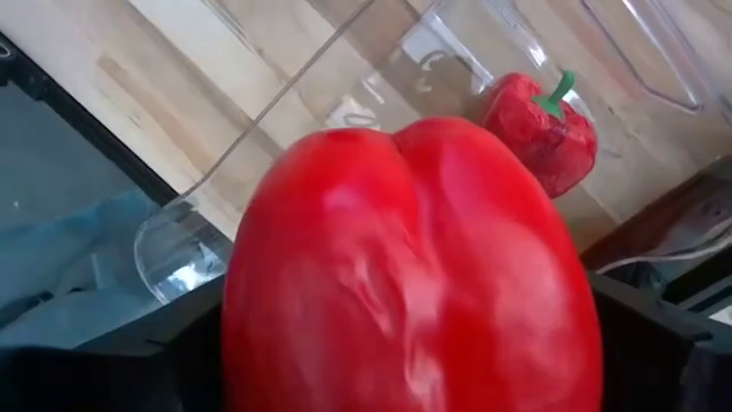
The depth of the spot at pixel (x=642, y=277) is 22.9 cm.
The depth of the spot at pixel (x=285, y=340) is 6.2 cm.
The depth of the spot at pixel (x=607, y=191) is 25.3 cm.
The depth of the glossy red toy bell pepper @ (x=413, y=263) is 6.4 cm.
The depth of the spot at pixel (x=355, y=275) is 6.2 cm.
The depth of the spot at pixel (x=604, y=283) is 8.5 cm.
